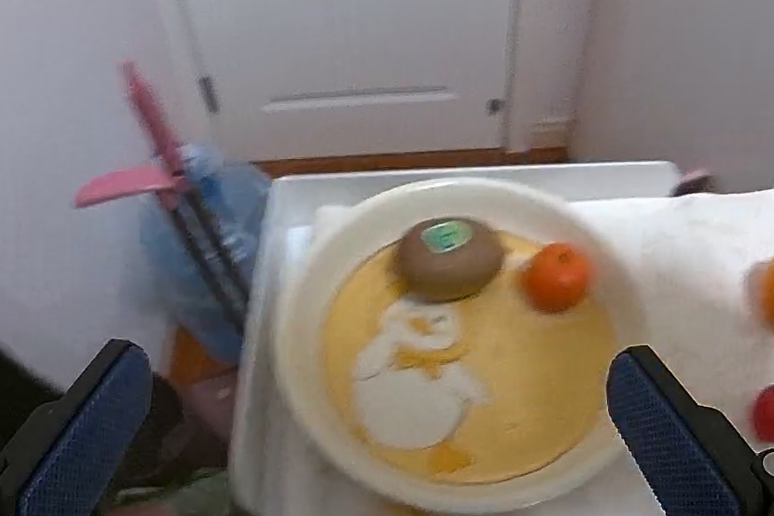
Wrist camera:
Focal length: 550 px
(1) What width must the gripper clear to close on the brown kiwi seen at (446, 258) (centimetres)? Round it. Spell it out.
Solution: six centimetres
(2) What distance separates the brown kiwi seen at (446, 258) from the camera (centimetres)? Round it. Spell it out.
Solution: twenty-nine centimetres
(3) Depth to the cream plate seen at (377, 222), please. Measure in centimetres. Round it. Spell it out.
Solution: thirty-three centimetres
